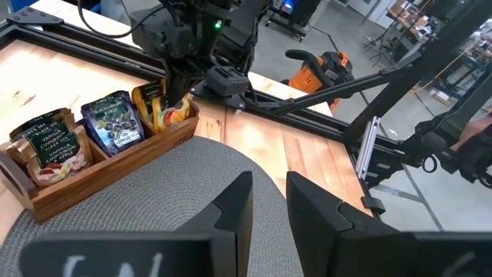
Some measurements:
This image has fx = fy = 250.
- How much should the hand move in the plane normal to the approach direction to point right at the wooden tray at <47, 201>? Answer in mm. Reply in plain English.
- To line the gripper up with the wooden tray at <47, 201> in its own frame, it should move 217mm to the left and 89mm down.
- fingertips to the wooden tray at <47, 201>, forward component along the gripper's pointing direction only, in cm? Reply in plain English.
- Only counting the approach direction, the wooden tray at <47, 201> is forward of the fingertip plane by 11.9cm.
